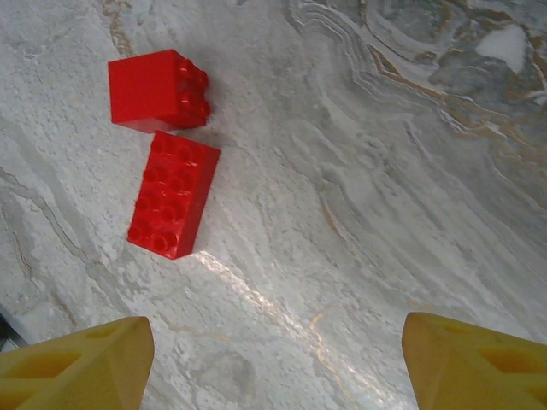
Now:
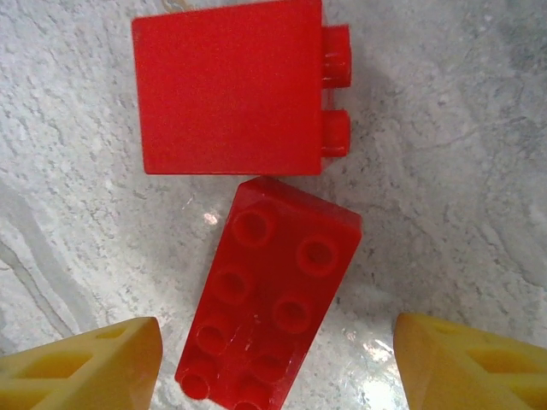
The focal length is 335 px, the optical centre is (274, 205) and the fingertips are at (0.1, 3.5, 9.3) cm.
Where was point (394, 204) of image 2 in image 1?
[234, 142]
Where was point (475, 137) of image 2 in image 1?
[264, 106]
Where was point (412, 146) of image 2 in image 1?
[239, 113]
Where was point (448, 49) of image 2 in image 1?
[249, 70]
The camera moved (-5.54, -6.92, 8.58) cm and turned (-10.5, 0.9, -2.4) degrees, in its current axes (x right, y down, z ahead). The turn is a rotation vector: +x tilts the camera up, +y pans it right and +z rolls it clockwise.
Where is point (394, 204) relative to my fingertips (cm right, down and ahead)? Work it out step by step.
Match in image 1: (234, 142)
Lens distortion: small
With the camera's turn undone = (234, 142) rotated by (10.5, -0.9, 2.4) degrees = (230, 73)
Shift in x = 230 - 394 = -164 px
Pixels from centre = 230 - 274 = -44 px
Depth = (focal length × move right - pixels from centre × move ahead) / shift = (335 × (-5.54) - (-44) × 8.58) / (-164) = (-1855.9 - (-377.52)) / (-164) = -1478.38 / (-164) = 9.0 cm
Right of the camera = (x - centre x) × depth / focal length = (394 - 274) × 9.0 / 335 = 3.2 cm
Down from the camera = (y - centre y) × depth / focal length = (204 - 205) × 9.0 / 335 = 0.0 cm
From the fingertips = (right, down, depth) - fingertips = (3.2, 0.0, 9.0) - (0.1, 3.5, 9.3) = (3.1, -3.5, -0.3) cm
Is that point where the fingertips would close? no
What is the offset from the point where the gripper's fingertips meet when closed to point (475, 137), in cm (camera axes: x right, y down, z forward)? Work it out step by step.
Match in image 1: (264, 106)
Lens distortion: small
With the camera's turn undone = (264, 106) rotated by (10.5, -0.9, 2.4) degrees = (264, 34)
Shift in x = 264 - 475 = -211 px
Pixels from centre = 264 - 274 = -10 px
Depth = (focal length × move right - pixels from centre × move ahead) / shift = (335 × (-5.54) - (-10) × 8.58) / (-211) = (-1855.9 - (-85.8)) / (-211) = -1770.1 / (-211) = 8.4 cm
Right of the camera = (x - centre x) × depth / focal length = (475 - 274) × 8.4 / 335 = 5.0 cm
Down from the camera = (y - centre y) × depth / focal length = (137 - 205) × 8.4 / 335 = -1.7 cm
From the fingertips = (right, down, depth) - fingertips = (5.0, -1.7, 8.4) - (0.1, 3.5, 9.3) = (4.9, -5.2, -0.9) cm
Is that point where the fingertips would close? no
